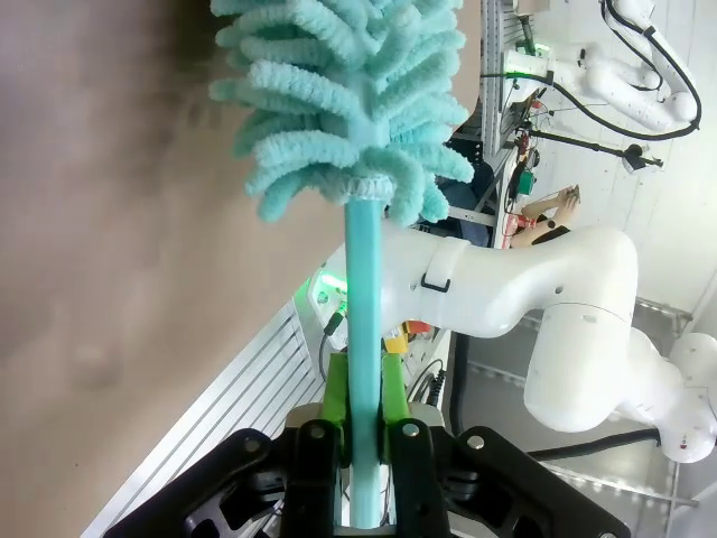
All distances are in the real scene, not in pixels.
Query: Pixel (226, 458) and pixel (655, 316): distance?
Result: The distance is about 378.5cm.
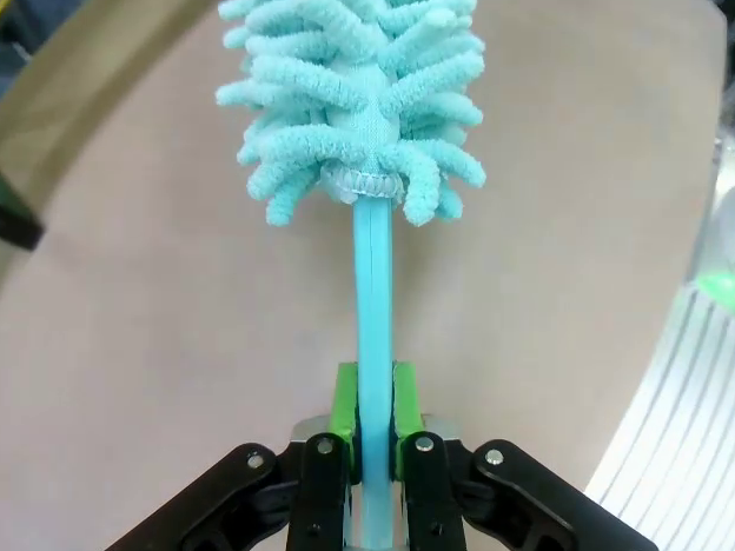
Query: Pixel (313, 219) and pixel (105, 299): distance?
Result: The distance is about 14.7cm.
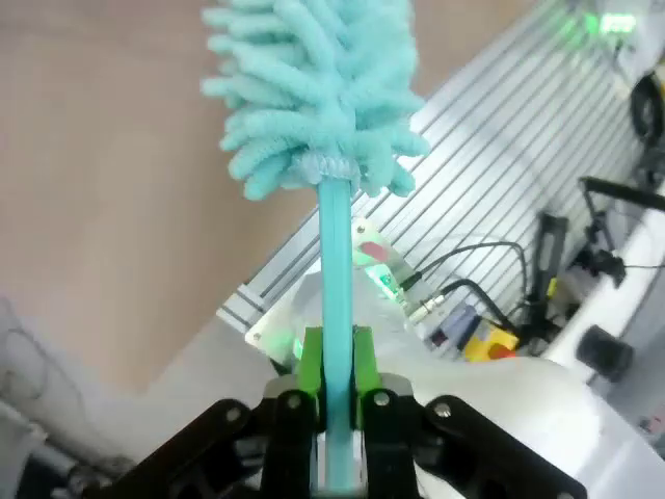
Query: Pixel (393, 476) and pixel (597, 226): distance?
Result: The distance is about 66.3cm.
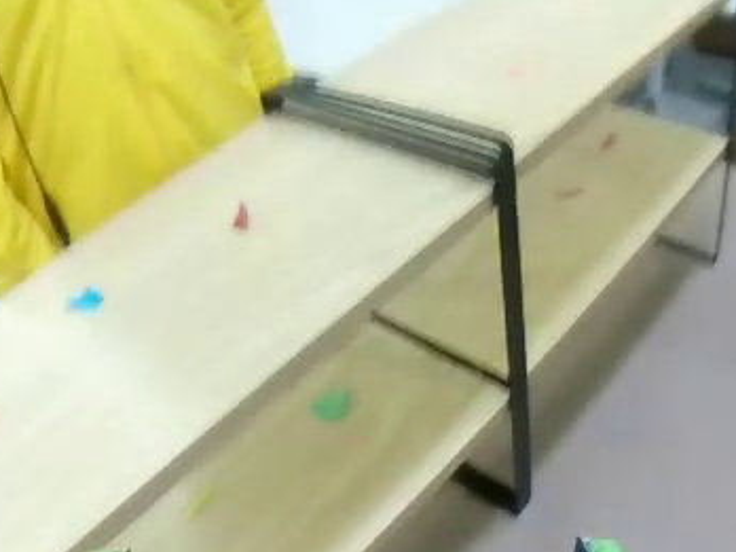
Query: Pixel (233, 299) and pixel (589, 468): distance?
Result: The distance is about 41.0cm.
